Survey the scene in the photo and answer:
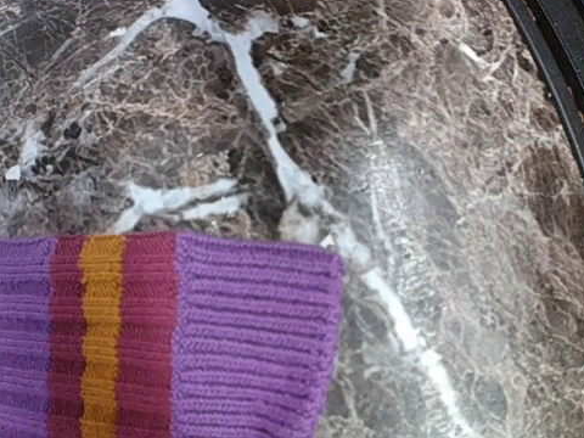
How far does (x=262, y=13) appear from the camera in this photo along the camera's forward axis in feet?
0.396

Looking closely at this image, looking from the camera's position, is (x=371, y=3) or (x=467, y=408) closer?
(x=467, y=408)

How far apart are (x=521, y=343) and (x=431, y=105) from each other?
7.5 cm

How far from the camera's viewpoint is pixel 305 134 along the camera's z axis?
113 mm

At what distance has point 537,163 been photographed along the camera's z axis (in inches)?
4.58

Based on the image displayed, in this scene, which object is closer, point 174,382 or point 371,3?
point 174,382

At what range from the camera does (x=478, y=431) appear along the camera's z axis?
0.100m

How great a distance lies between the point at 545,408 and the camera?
0.102 m

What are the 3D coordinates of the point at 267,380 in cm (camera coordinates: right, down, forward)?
(-0.6, 3.8, 9.3)

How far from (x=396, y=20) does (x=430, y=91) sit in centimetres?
2.8

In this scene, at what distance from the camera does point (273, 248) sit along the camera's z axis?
3.93 inches

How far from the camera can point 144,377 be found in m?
0.091

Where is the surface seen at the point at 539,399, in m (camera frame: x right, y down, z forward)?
(0.075, 0.053, 0.102)

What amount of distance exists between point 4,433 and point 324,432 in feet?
0.295

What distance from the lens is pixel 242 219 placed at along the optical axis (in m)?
0.108

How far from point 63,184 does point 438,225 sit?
106 millimetres

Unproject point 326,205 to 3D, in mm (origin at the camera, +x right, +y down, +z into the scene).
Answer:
(9, -4, 110)

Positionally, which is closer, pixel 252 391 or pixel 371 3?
pixel 252 391

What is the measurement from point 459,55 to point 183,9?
0.090 metres

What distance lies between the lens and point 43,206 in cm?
10.5

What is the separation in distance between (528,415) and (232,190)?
0.108 metres
